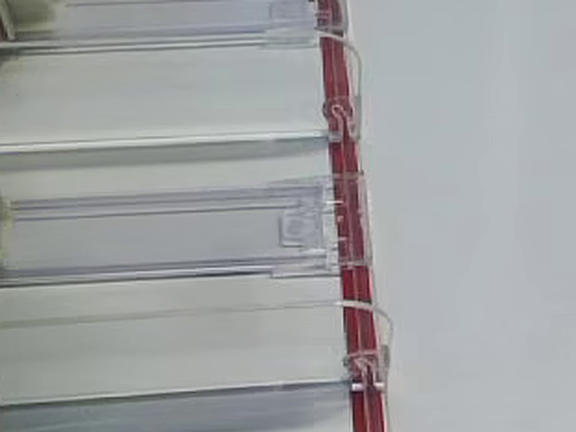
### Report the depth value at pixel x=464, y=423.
About 29 centimetres.

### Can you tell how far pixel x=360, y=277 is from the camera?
About 32 centimetres.

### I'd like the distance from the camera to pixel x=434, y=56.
About 38 centimetres.

